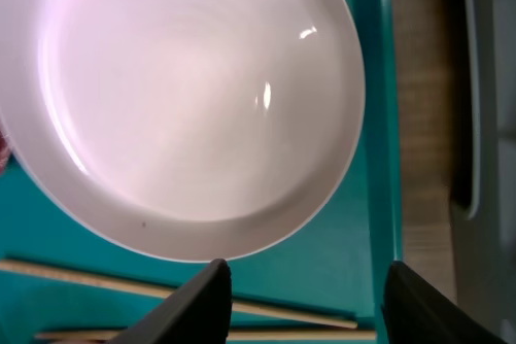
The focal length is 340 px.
Relative to the jaws and in their own frame, the white bowl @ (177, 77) is 2.7 inches left, 1.4 inches up and 4.1 inches forward.
Moving straight along its axis, the tool tip reaches the level of the chopstick @ (12, 266) after 3.9 inches.
Laterally, the chopstick @ (12, 266) lies away from the gripper tips by 7.7 inches left.
